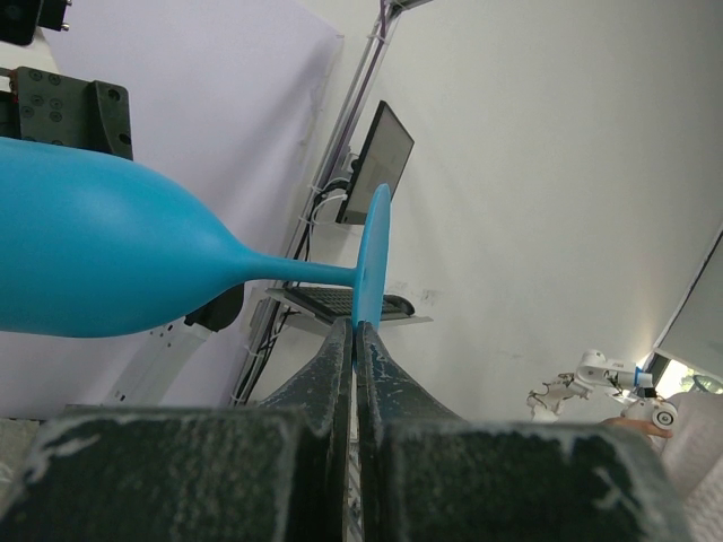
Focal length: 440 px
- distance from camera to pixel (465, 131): 115.7 cm
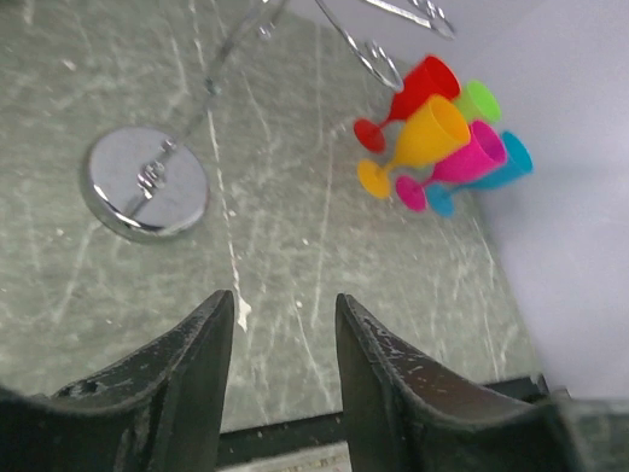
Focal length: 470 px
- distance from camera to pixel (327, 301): 62.3 cm
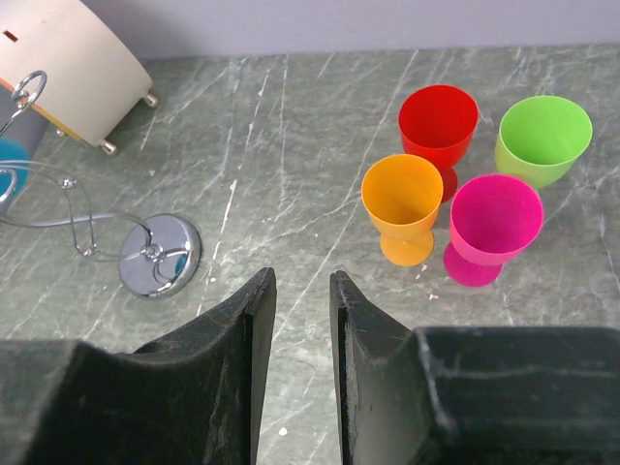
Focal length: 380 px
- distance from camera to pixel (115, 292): 63.7 cm
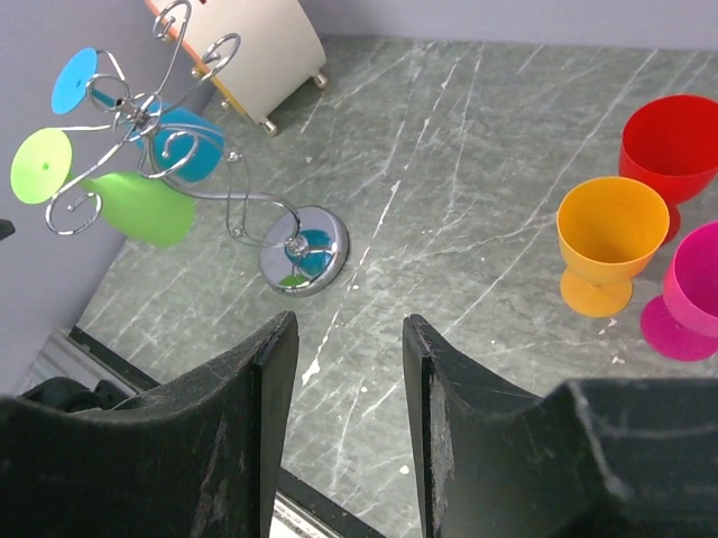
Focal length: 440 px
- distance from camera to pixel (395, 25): 76.2 cm
